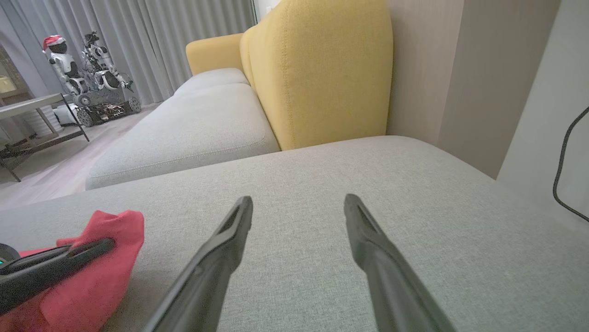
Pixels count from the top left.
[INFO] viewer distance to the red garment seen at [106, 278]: 17.6 cm.
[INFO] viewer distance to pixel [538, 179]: 51.6 cm.
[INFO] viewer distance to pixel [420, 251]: 23.5 cm.
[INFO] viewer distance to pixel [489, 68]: 45.1 cm.
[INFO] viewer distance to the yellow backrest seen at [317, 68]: 53.1 cm.
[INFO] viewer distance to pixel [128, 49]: 302.1 cm.
